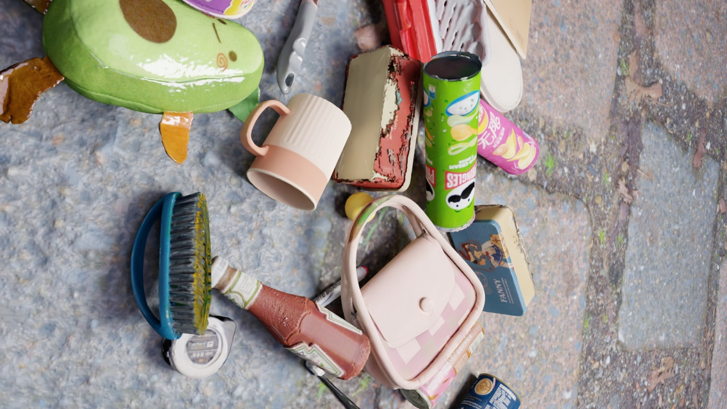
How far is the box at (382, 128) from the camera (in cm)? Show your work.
Edge pixels: (389, 45), (370, 191)
True span across the view ≈ 18.0 cm
Span in the image = √((389 - 370)² + (191 - 45)²) = 147 px
Focal length ≈ 520 px
Distance = focal length · true span / span in the image = 520 · 18.0 / 147 = 63.7 cm
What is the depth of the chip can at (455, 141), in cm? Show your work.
Edge pixels: (451, 50), (451, 231)
True span across the view ≈ 23.4 cm
Span in the image = 231 - 50 = 181 px
Distance = focal length · true span / span in the image = 520 · 23.4 / 181 = 67.2 cm
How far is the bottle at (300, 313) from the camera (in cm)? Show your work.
Edge pixels: (211, 268), (366, 361)
True span across the view ≈ 19.9 cm
Span in the image = √((366 - 211)² + (361 - 268)²) = 181 px
Distance = focal length · true span / span in the image = 520 · 19.9 / 181 = 57.2 cm
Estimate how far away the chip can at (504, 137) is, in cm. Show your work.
Edge pixels: (478, 115), (537, 160)
True span across the view ≈ 11.1 cm
Span in the image = √((537 - 478)² + (160 - 115)²) = 74 px
Distance = focal length · true span / span in the image = 520 · 11.1 / 74 = 78.0 cm
